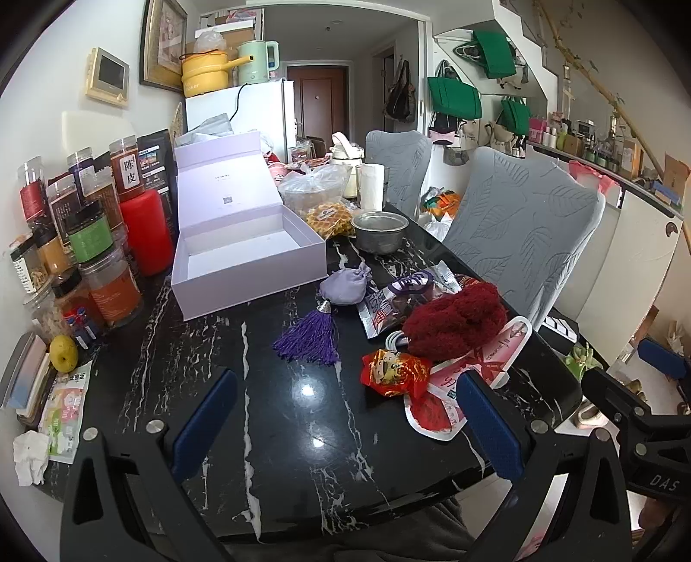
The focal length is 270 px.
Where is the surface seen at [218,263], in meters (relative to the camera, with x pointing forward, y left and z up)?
(0.432, 0.223, 0.051)

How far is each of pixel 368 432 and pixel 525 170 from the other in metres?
0.71

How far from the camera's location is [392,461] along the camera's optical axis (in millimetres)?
178

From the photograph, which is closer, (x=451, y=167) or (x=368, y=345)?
(x=368, y=345)

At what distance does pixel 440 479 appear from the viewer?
0.16 m

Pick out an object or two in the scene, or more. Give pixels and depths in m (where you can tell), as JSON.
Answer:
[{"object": "purple tassel", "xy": [309, 340], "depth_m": 0.284}, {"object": "red candy packet", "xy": [395, 371], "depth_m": 0.222}, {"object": "black marble table", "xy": [258, 410], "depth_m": 0.218}, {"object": "red canister", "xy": [146, 233], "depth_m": 0.369}, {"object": "bagged waffle", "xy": [330, 220], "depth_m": 0.476}, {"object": "metal bowl", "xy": [380, 228]}]

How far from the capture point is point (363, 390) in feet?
0.78

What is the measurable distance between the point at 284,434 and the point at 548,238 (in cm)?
60.9

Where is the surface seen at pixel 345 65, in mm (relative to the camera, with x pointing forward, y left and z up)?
(2812, -26, 3299)

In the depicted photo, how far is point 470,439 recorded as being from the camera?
18.6cm

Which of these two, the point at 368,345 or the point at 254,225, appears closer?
the point at 368,345

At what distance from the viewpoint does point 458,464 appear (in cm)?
16.9

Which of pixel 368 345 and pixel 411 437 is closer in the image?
pixel 411 437

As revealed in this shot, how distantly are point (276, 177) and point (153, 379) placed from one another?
613 mm

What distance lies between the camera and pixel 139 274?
37.7 cm

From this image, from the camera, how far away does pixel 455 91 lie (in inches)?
56.22

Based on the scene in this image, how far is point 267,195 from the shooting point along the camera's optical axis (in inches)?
20.37

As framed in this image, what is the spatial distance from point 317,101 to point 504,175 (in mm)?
3717
